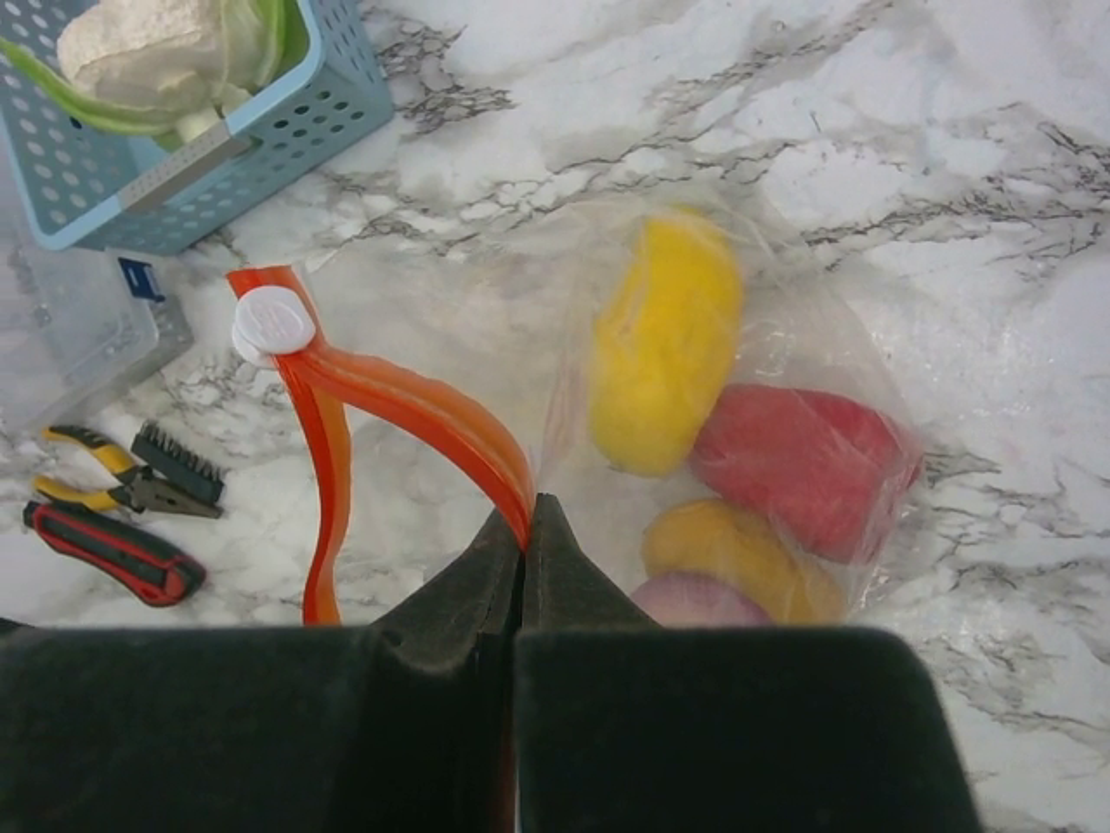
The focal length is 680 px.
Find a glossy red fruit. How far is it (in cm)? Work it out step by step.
Pixel: (826, 467)
Opposite edges: (774, 525), (838, 396)
Span in the image = √((838 − 774)² + (525 − 396)²) = 144 px
Actual span ≈ 6.8 cm
Depth = focal length × actual span ÷ span in the image = 680 × 6.8 ÷ 144 = 32.1 cm
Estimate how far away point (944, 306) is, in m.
0.315
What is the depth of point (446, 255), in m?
0.393
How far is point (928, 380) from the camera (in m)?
0.318
